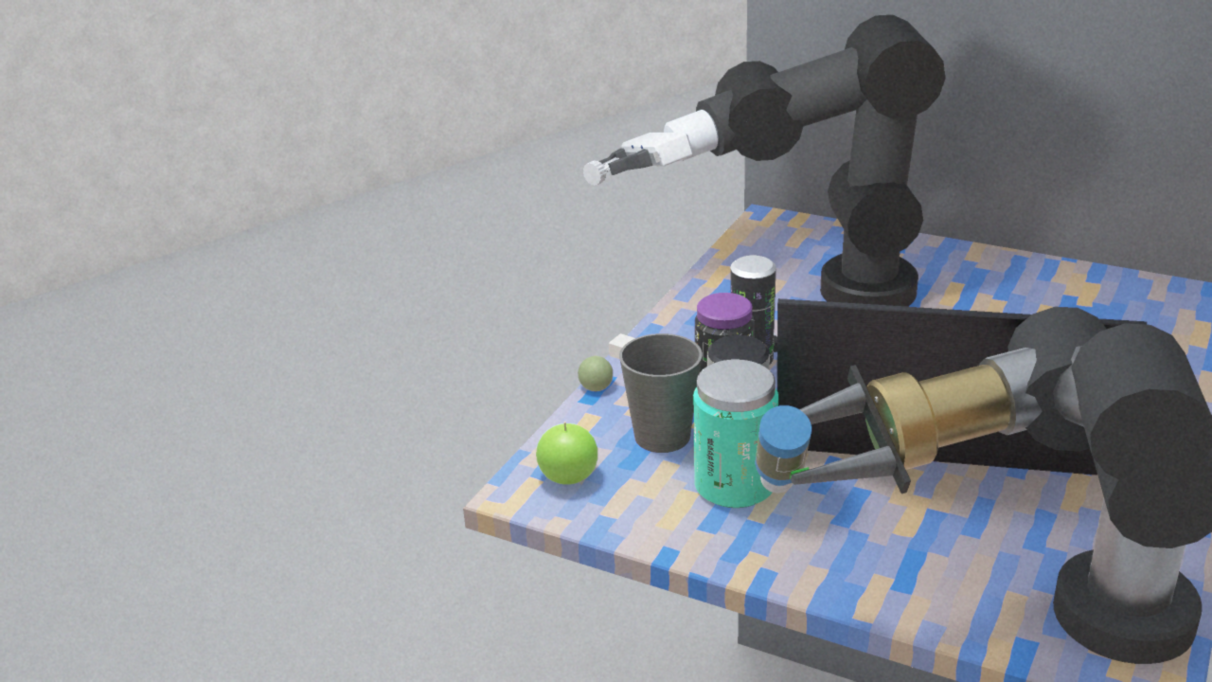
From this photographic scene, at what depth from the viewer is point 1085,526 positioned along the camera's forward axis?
4.232 ft

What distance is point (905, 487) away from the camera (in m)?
1.119

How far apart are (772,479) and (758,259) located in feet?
1.453

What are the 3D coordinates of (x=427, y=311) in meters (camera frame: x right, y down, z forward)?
(-0.498, -0.083, 3.599)

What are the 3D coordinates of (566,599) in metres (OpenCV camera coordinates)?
(-0.078, 0.513, 2.568)

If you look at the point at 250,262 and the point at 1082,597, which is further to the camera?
the point at 250,262

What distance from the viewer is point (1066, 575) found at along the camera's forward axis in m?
1.178

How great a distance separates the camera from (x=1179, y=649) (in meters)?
1.123

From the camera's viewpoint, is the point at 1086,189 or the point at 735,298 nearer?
the point at 735,298

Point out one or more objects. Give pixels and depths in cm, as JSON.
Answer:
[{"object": "bottle", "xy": [781, 446], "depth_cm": 109.5}, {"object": "bolt", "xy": [597, 171], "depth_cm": 157.0}]

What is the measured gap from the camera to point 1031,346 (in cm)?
117.1

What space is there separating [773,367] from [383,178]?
9.791 feet

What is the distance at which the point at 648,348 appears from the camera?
143.8 centimetres

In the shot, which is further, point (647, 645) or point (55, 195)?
point (55, 195)

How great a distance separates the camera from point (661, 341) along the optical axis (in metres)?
1.436

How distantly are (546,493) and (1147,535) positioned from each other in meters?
0.594

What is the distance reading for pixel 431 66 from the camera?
427.8 centimetres

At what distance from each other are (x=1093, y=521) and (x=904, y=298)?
44.6 cm
